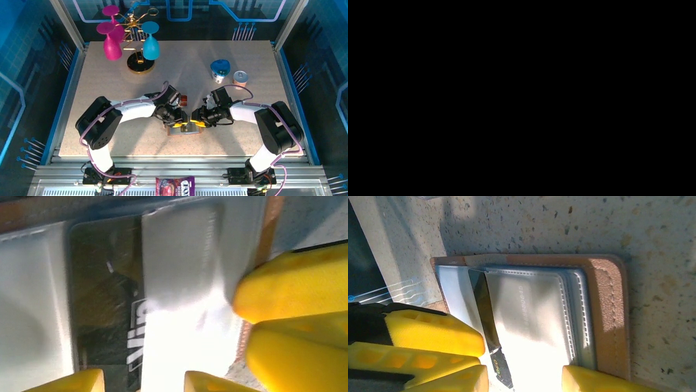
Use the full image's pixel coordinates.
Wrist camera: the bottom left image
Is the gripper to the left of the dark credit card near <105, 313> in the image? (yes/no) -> No
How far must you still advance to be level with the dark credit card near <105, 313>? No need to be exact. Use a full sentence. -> The dark credit card near <105, 313> lies ahead of the gripper tips, along the gripper axis, by 1 centimeter.
